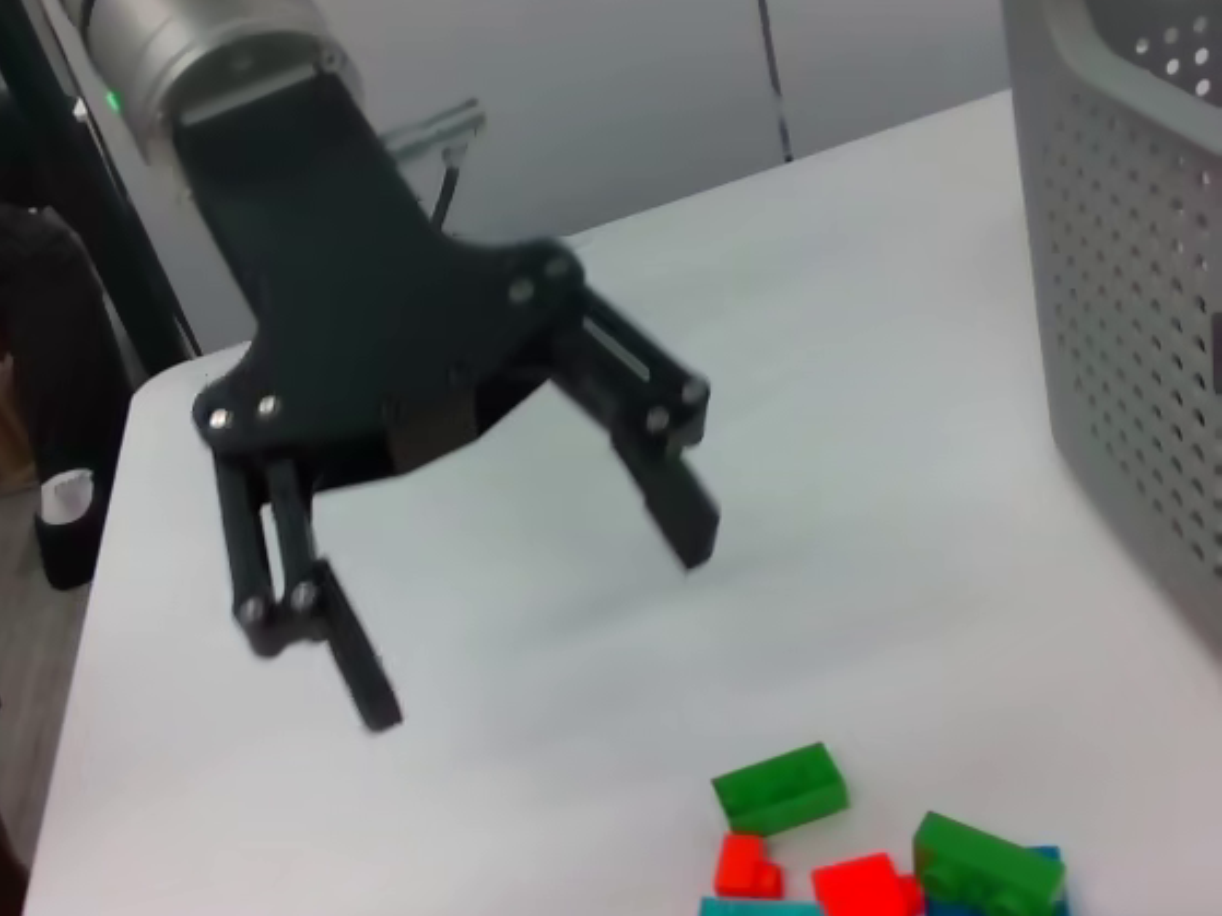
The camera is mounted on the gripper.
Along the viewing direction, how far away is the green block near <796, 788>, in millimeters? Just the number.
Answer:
340
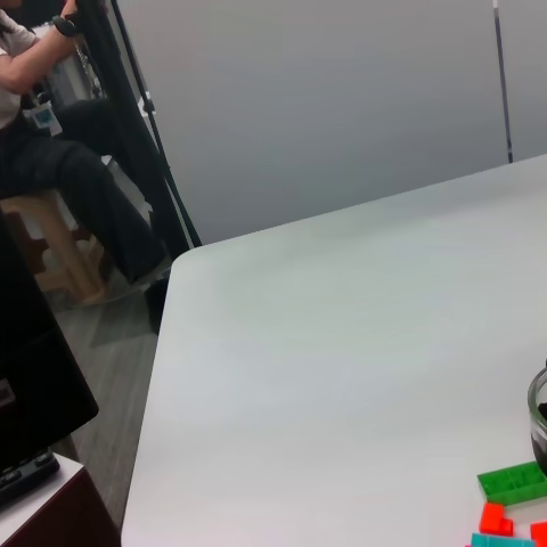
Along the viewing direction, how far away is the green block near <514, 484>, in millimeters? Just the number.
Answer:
349
